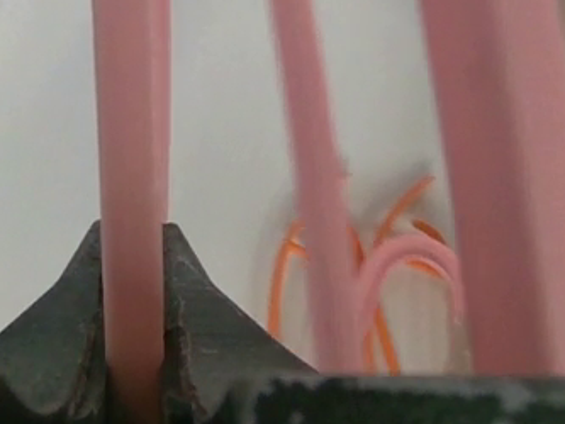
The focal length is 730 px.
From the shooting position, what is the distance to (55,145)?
50.6 cm

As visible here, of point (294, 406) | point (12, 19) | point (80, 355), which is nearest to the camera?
point (294, 406)

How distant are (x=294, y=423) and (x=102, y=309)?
2.56 inches

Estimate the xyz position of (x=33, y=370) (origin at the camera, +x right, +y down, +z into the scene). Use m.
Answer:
(-0.026, 0.017, 0.075)

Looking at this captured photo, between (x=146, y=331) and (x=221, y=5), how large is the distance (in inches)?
19.56

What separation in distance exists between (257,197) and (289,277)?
60mm

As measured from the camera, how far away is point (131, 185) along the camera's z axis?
85 millimetres

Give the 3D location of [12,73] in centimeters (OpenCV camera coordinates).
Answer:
(-19.9, -10.1, 50.9)

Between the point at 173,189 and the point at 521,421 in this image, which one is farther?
the point at 173,189

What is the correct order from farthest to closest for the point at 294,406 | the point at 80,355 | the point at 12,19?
the point at 12,19 > the point at 80,355 > the point at 294,406

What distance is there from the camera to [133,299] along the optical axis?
0.089 m

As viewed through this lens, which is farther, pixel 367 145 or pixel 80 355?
pixel 367 145

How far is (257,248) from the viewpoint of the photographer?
522 mm

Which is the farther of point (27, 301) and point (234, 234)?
point (234, 234)

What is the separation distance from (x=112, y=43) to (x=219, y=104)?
1.521 ft

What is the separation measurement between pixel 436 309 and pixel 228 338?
0.467 metres

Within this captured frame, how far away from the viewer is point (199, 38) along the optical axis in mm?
546

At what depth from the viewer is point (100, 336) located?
0.291ft

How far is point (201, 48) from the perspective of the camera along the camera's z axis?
544mm

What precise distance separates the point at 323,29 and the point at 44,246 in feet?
0.876

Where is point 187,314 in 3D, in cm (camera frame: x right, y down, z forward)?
(-1.3, 1.3, 9.6)

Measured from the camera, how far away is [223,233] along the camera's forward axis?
0.519 metres

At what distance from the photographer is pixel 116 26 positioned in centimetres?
7.9
